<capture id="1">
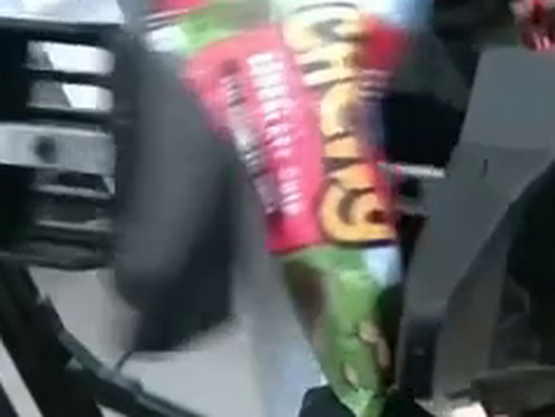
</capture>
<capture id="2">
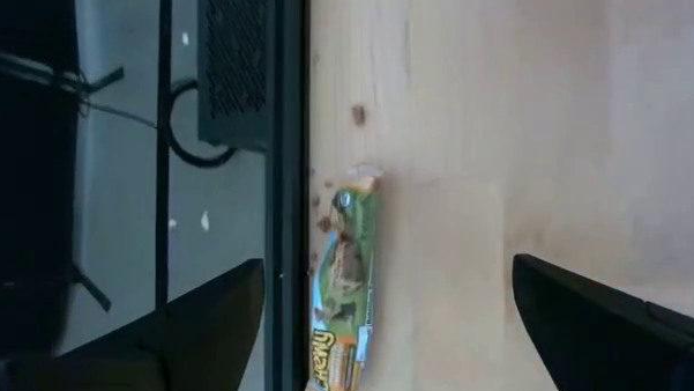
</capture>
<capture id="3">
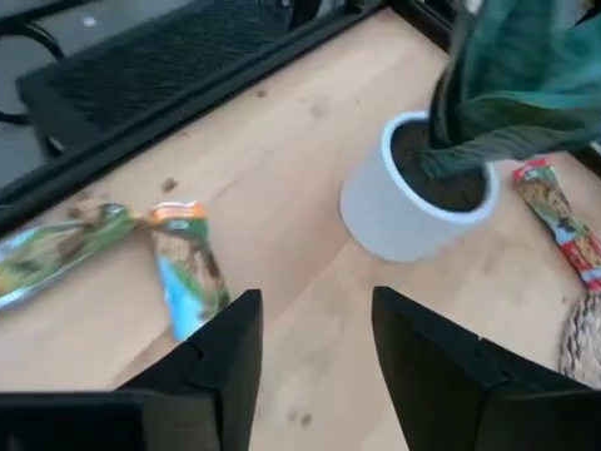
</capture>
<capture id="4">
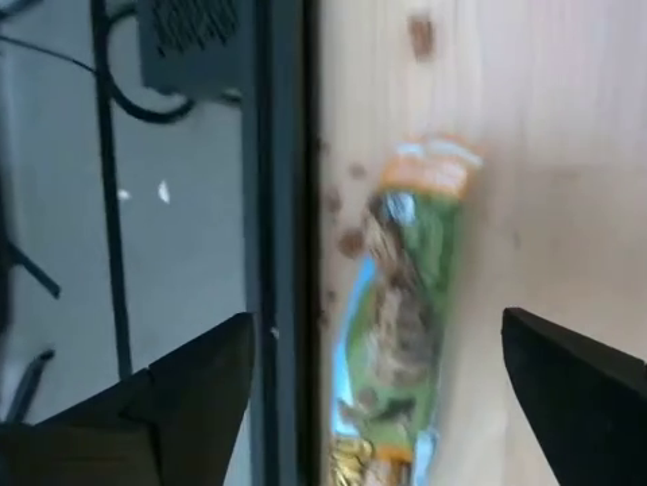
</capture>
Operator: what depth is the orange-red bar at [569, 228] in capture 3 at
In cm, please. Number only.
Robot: 38.9
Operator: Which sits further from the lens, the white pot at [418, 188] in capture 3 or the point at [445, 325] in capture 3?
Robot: white pot at [418, 188] in capture 3
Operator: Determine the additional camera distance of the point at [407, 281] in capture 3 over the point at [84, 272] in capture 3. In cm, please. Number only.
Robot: 7.2
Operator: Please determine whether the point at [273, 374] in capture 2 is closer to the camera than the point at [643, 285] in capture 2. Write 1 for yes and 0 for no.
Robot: 0
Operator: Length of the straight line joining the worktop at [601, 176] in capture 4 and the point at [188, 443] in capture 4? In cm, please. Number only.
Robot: 11.4
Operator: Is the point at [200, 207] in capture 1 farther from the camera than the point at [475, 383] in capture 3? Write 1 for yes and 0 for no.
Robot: 1
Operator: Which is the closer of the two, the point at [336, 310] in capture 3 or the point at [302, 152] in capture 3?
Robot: point at [336, 310] in capture 3
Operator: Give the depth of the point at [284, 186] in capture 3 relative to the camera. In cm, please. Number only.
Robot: 32.6
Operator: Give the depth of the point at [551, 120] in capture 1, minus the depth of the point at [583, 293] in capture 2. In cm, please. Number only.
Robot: 5.1
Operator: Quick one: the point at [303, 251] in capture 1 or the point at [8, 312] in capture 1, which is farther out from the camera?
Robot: point at [8, 312] in capture 1
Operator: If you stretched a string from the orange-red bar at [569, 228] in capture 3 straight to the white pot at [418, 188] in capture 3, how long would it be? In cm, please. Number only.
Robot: 20.5
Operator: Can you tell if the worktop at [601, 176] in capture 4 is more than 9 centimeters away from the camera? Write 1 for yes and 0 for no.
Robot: 1
